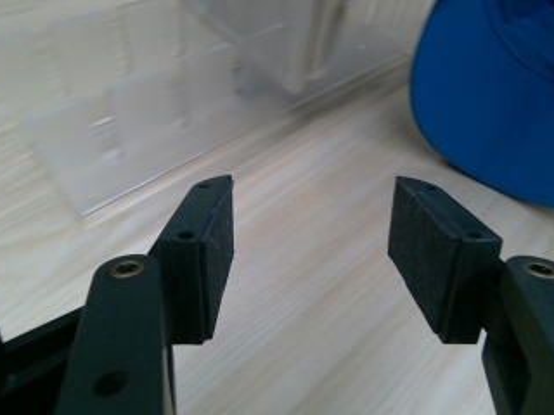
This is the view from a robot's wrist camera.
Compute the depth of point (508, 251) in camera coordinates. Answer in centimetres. 21.1 cm
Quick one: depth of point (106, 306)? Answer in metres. 0.063 m
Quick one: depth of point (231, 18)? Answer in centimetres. 25.6 cm
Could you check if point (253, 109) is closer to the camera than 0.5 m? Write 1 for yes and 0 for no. 1
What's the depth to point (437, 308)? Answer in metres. 0.078 m
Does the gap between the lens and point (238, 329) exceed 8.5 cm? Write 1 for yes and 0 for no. 1
